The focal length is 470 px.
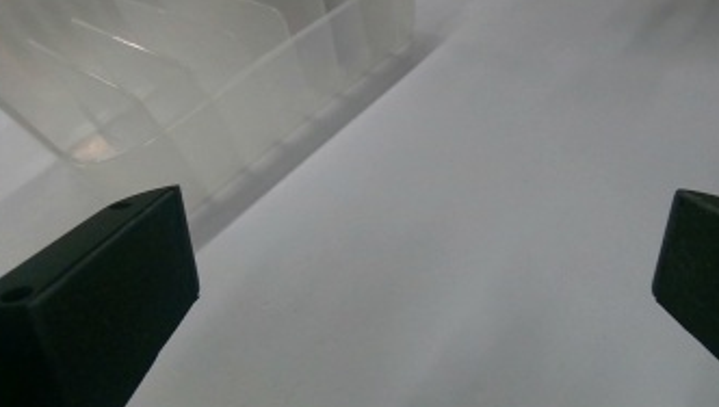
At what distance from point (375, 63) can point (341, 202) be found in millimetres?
115

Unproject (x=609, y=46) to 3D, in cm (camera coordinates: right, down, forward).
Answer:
(14.9, -9.3, 27.1)

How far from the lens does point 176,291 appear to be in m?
0.086

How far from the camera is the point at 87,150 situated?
0.299 m

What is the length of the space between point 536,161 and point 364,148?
87 mm

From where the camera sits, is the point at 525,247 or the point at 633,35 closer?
the point at 525,247

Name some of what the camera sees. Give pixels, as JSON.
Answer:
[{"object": "rack", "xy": [180, 74]}]

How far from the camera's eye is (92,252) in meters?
0.070

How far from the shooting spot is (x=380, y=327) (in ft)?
0.578

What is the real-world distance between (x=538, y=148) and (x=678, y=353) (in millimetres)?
111

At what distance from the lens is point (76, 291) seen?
0.215ft

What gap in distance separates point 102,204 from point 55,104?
0.077 m

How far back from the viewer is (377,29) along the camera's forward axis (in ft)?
0.926

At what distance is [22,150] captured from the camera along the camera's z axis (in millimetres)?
317

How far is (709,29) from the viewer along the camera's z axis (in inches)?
10.38

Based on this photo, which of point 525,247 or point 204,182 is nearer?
point 525,247

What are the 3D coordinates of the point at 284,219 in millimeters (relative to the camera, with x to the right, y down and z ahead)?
(-35, 8, 225)

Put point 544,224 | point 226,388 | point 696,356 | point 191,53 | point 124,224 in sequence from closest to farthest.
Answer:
point 124,224 < point 696,356 < point 226,388 < point 544,224 < point 191,53
